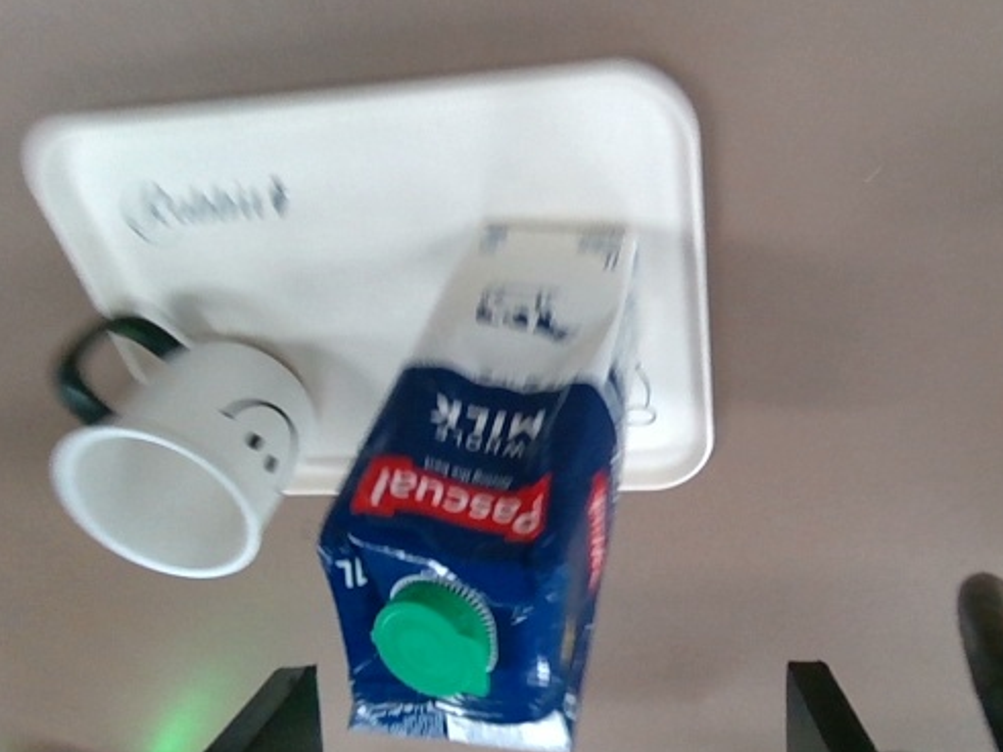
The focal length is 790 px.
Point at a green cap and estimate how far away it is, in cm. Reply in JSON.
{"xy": [434, 630], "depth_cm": 21.2}
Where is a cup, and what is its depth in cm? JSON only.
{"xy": [176, 477], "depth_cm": 41.3}
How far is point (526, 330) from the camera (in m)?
0.293
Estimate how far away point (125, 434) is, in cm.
34.6
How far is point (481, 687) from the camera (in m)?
0.222
